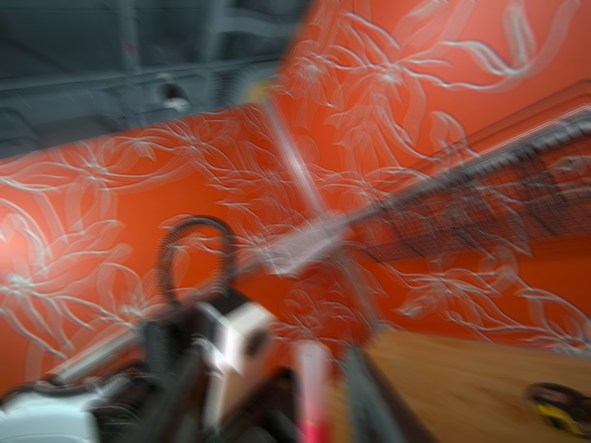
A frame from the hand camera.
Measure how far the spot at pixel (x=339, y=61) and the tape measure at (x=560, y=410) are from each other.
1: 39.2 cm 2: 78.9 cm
2
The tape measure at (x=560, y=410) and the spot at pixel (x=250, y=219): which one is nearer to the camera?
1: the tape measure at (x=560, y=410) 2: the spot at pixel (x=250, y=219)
1
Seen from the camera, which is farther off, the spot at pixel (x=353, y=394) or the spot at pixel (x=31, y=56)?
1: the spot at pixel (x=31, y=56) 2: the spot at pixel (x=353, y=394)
1
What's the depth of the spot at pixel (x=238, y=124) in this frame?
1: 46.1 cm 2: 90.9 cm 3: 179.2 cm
2
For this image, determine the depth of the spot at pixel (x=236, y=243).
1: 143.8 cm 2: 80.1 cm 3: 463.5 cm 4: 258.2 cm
2
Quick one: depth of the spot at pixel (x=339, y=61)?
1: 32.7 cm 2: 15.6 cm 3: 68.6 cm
3
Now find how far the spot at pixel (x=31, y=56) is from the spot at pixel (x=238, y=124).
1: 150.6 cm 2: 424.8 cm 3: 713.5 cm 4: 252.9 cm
4
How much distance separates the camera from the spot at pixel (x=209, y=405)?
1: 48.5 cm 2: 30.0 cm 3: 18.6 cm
3
